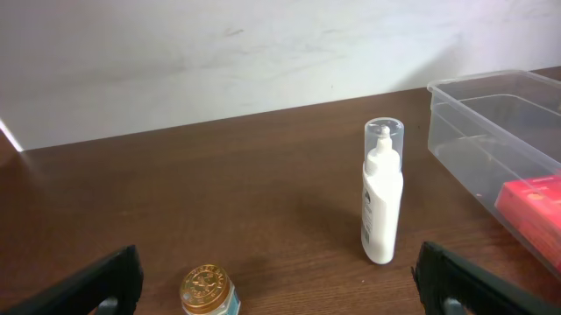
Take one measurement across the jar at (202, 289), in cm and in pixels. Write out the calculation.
Actual size ≈ 4.4 cm
Edges: (180, 289), (235, 289)
Size in pixels = 235 - 180 = 55 px
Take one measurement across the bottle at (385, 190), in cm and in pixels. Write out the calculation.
Actual size ≈ 3.1 cm
Edges: (363, 190), (402, 191)
Size in pixels = √((402 - 363)² + (191 - 190)²) = 39 px
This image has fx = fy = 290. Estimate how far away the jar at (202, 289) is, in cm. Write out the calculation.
Depth = focal length × actual size / size in pixels = 290 × 4.4 / 55 = 23.2 cm
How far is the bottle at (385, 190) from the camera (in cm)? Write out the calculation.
Depth = focal length × actual size / size in pixels = 290 × 3.1 / 39 = 23.1 cm
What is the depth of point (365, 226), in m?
0.26
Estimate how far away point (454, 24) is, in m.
0.56
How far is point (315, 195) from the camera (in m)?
0.38
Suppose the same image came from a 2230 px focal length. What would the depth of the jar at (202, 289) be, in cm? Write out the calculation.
Depth = focal length × actual size / size in pixels = 2230 × 4.4 / 55 = 178.4 cm
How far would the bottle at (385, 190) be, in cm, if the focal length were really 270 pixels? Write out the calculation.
Depth = focal length × actual size / size in pixels = 270 × 3.1 / 39 = 21.5 cm
